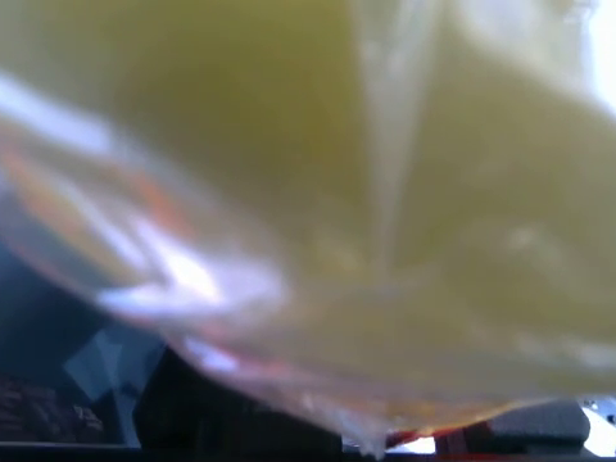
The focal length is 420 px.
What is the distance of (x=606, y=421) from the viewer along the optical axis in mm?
370

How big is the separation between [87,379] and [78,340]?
0.026m

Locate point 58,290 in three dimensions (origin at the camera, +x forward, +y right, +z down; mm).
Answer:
(274, -166, 40)

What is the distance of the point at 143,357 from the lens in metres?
0.261

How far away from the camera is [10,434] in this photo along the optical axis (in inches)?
5.50

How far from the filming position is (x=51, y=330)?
0.856ft

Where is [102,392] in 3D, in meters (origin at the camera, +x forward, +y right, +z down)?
(0.246, -0.123, 0.096)

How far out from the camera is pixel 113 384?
9.81 inches

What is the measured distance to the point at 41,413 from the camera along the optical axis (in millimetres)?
170

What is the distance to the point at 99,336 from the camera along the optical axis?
0.862 ft

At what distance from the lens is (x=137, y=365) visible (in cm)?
25.8

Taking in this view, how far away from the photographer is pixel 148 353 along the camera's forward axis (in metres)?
0.262

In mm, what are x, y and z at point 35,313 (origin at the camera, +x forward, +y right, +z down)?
(264, -176, 53)
